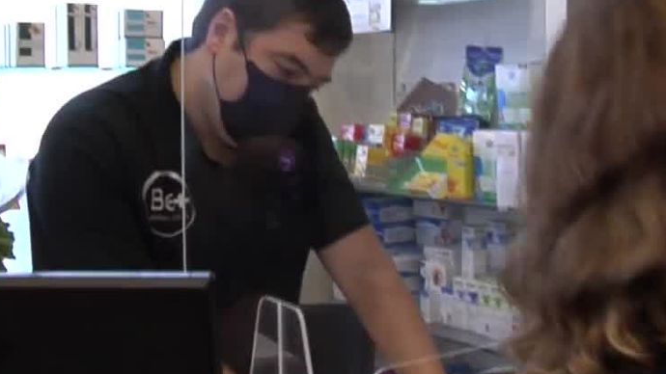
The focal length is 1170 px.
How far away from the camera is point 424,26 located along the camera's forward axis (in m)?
2.17

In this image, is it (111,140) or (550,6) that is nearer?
(111,140)

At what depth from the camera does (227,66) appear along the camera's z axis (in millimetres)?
1849

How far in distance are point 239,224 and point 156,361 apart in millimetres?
930

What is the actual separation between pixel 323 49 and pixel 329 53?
2cm

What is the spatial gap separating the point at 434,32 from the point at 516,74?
6.8 inches

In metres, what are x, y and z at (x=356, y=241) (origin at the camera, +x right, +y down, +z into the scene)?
(0.04, 0.09, 1.96)

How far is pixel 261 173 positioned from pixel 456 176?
19.2 inches

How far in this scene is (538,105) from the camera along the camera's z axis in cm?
95

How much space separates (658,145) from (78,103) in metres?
1.17

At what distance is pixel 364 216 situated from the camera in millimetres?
1994

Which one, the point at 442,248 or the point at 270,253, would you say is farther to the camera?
the point at 442,248

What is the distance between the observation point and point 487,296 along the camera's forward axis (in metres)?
2.03

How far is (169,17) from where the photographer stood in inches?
76.6

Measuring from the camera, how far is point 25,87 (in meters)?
1.75

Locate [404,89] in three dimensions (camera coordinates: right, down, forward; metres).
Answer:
(0.13, -0.17, 2.08)

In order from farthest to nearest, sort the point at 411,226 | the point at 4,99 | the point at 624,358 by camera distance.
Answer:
1. the point at 411,226
2. the point at 4,99
3. the point at 624,358

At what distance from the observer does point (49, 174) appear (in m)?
1.72

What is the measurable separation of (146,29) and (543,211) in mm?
1165

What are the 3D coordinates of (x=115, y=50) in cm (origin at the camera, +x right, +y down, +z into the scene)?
(-36, -22, 195)

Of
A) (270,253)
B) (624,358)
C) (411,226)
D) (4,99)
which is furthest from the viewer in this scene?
(411,226)

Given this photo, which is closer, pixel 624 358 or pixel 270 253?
pixel 624 358

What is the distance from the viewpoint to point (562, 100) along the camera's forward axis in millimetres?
908
